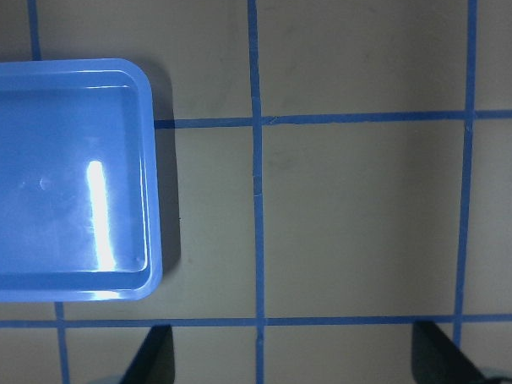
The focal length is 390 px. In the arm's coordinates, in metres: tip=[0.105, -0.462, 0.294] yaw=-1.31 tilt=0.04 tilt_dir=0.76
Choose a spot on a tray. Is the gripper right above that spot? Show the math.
Tray: pixel (74, 220)
Spot straight below the gripper: (277, 219)
Gap right in the image ≈ -0.239 m
Gap up in the image ≈ 0.004 m
Image right, in the arm's axes = (cos(yaw), sin(yaw)) = (cos(-1.31), sin(-1.31)) = (0.258, -0.966)
Image up, in the arm's axes = (-sin(yaw), cos(yaw)) = (0.966, 0.258)
Move = gap right · image right + gap up · image up = -0.239 · (0.258, -0.966) + 0.004 · (0.966, 0.258) = (-0.058, 0.232) m
Goal = tip + move = (0.105, -0.462) + (-0.058, 0.232) = (0.047, -0.230) m
Length of the move = √((-0.058)² + 0.232²) = 0.239 m
Lined up (within 0.02 m)? 0.239 ≥ 0.02, so no
